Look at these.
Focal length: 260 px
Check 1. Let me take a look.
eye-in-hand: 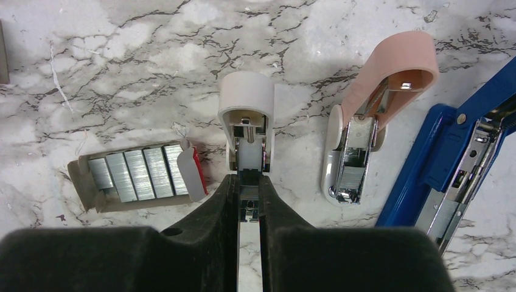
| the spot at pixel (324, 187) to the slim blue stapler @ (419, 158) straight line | 61 mm |
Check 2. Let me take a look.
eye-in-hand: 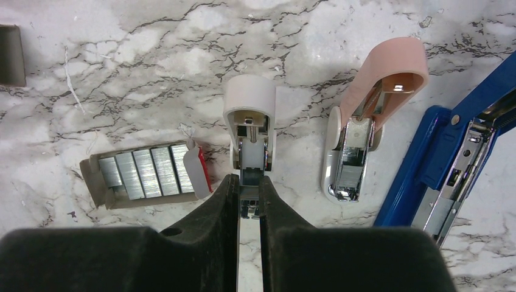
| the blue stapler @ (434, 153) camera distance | 160 mm |
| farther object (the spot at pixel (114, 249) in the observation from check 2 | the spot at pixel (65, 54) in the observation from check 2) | The spot at pixel (65, 54) in the observation from check 2 |
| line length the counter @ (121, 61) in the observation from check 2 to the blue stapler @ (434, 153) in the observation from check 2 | 205 mm |
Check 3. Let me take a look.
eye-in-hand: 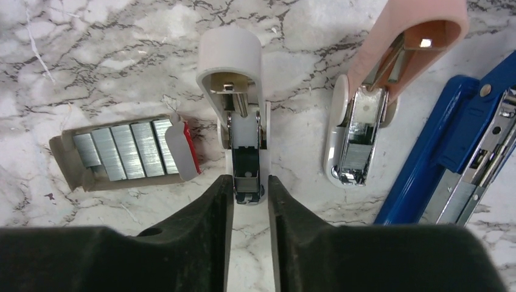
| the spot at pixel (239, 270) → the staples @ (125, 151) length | 115 mm |
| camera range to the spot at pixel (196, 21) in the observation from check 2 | 162 mm |
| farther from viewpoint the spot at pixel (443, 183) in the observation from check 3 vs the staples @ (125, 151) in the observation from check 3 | The staples @ (125, 151) in the observation from check 3 |
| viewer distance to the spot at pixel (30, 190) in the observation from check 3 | 182 mm |
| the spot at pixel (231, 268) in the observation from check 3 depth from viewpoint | 193 mm |
